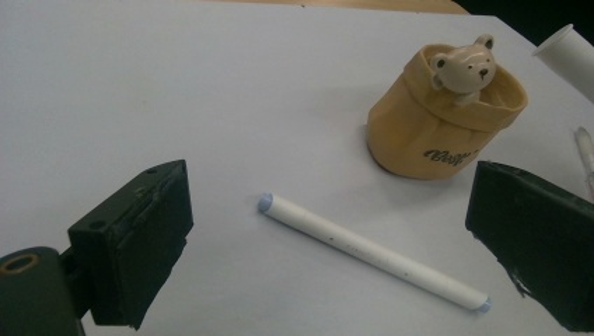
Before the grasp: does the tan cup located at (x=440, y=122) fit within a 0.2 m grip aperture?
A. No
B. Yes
B
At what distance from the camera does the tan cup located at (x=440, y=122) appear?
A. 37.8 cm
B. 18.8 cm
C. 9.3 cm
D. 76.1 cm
B
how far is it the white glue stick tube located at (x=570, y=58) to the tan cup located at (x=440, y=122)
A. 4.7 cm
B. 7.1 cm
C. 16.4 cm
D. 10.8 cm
D
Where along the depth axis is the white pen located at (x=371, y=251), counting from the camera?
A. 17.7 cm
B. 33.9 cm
A
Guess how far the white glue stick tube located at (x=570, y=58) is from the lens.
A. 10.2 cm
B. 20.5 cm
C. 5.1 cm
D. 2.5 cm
B
